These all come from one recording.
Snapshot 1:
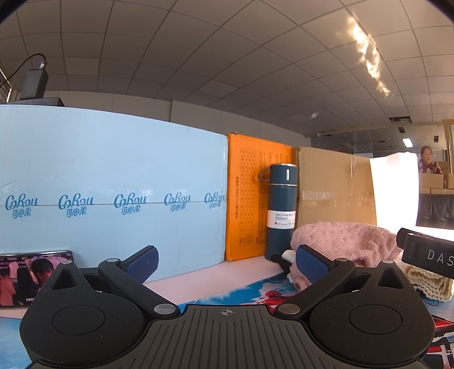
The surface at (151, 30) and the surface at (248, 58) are 1.3 m apart.
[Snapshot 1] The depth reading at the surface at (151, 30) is 1.7 m.
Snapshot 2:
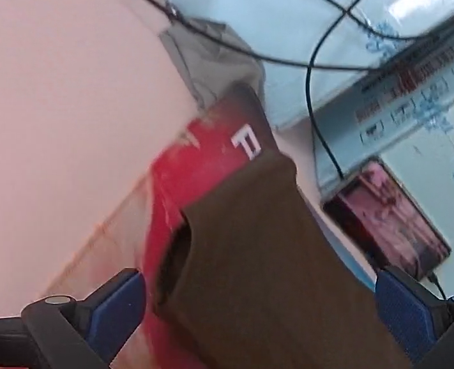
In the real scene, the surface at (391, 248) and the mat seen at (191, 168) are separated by 0.3 m, point to point.
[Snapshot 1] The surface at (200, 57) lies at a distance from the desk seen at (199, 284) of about 2.9 m.
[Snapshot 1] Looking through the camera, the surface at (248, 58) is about 2.4 m away.
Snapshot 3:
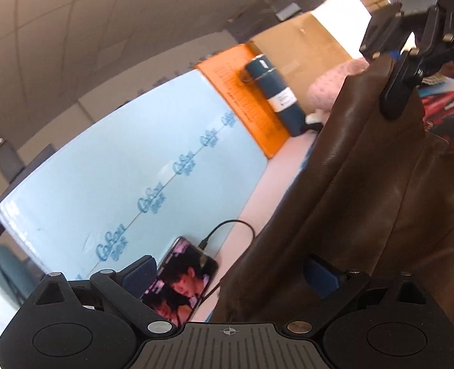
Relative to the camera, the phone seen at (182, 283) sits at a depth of 0.3 m.
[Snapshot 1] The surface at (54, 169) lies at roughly 0.2 m from the camera.
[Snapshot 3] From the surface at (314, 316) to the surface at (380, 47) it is 0.2 m.
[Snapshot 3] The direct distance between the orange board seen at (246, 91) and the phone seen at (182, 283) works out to 0.5 m.
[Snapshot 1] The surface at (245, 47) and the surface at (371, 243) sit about 2.6 m from each other.
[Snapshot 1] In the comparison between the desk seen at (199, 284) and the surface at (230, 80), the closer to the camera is the desk seen at (199, 284).
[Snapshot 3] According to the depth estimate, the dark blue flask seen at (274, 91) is 0.5 m from the camera.
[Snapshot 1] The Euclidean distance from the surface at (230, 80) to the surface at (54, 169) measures 3.3 m.
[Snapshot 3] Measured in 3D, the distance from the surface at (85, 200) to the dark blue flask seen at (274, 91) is 0.5 m.
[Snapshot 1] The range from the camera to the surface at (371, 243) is 0.3 m.
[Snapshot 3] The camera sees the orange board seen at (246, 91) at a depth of 0.5 m.
